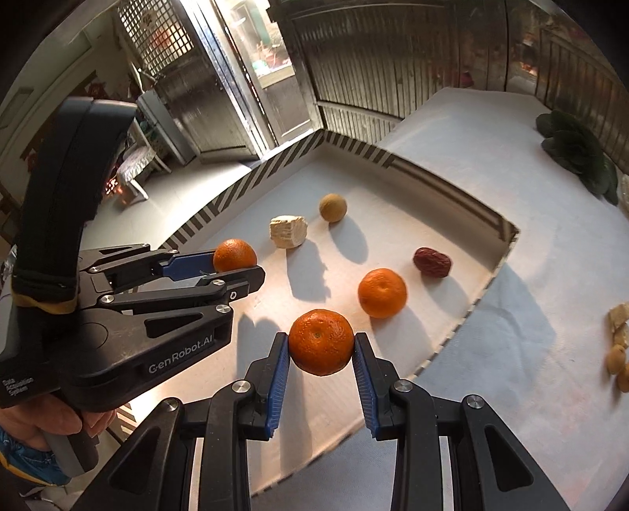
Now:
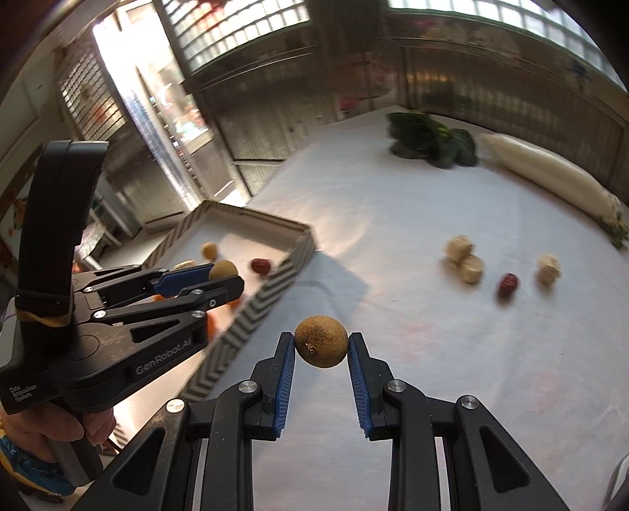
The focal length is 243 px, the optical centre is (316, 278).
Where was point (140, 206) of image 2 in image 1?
[198, 134]
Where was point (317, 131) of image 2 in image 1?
[450, 92]
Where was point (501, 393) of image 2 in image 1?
out of view
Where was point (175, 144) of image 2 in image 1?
[247, 76]
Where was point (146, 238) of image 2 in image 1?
[199, 167]
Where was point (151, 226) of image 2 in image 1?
[206, 156]
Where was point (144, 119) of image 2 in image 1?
[214, 46]
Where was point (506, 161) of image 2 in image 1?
out of view
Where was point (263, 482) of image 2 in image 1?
out of view
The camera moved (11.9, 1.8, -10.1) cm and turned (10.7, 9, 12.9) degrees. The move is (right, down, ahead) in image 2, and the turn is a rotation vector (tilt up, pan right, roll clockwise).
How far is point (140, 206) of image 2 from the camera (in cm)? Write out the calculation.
Match in image 1: (198, 134)
Lens distortion: too large to triangulate
Estimated depth ≈ 178.7 cm
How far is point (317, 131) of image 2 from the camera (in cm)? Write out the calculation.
Match in image 1: (450, 92)
Lens distortion: too large to triangulate
Estimated depth ≈ 50.4 cm
